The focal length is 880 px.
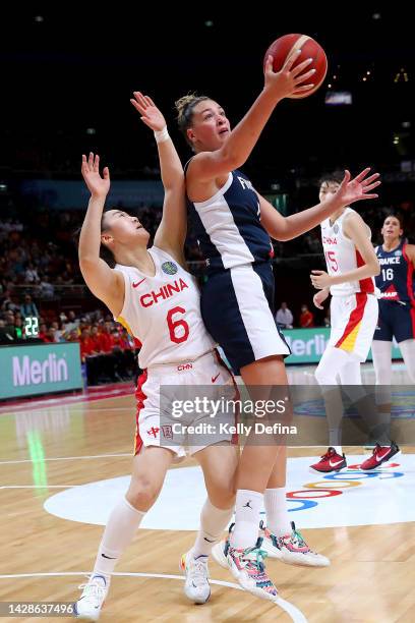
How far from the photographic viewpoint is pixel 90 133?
25.6 m

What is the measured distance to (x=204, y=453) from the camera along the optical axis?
3602mm

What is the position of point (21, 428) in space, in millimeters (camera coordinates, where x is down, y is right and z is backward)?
(1383, -2205, -10445)

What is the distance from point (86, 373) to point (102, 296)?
12953 mm

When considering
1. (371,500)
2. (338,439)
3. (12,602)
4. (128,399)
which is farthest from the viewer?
(128,399)

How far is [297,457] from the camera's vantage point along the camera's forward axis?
735 cm

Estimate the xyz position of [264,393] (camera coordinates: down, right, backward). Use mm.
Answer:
(340, 239, -3652)

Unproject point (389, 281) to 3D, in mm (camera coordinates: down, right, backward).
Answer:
(-260, 1573, -7621)

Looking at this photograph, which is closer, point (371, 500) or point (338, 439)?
point (371, 500)

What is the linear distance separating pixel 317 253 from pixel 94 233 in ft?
73.3

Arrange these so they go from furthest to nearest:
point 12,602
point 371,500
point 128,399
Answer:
point 128,399 → point 371,500 → point 12,602

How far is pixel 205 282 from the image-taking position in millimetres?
3869

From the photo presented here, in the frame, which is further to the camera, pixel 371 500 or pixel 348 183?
pixel 371 500

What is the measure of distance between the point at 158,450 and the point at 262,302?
0.76 m

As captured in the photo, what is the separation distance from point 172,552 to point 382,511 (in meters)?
1.38

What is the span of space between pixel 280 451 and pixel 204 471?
0.43m

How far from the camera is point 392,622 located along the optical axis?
3117mm

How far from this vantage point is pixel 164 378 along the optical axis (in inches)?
145

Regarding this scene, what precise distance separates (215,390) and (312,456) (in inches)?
151

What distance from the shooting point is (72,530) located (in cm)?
501

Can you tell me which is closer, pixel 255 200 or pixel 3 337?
pixel 255 200

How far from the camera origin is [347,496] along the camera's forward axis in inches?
219

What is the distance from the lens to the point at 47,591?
3.78 meters
